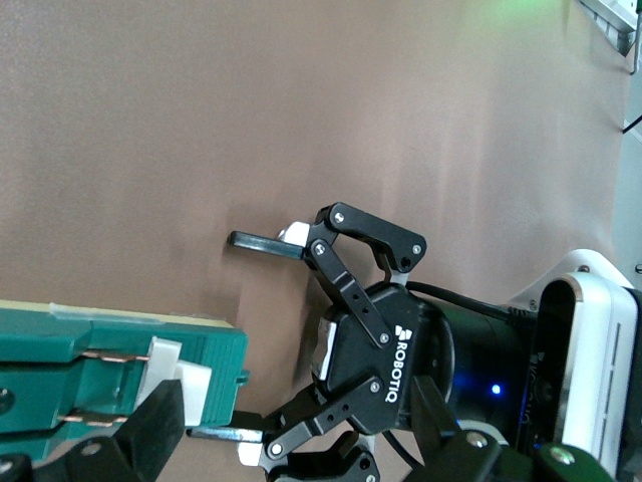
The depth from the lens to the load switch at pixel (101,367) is 0.14 meters.
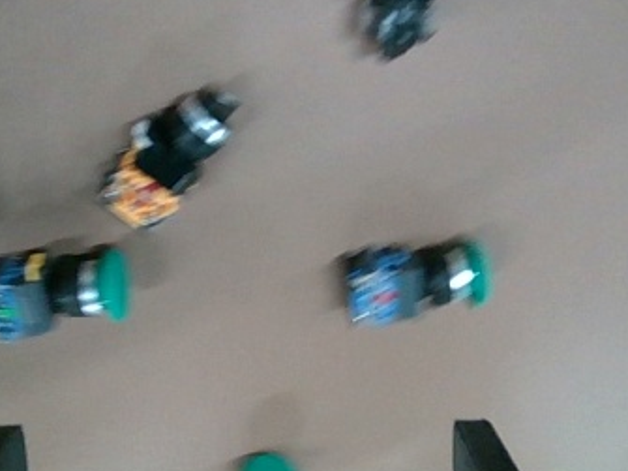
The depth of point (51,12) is 0.32 meters.
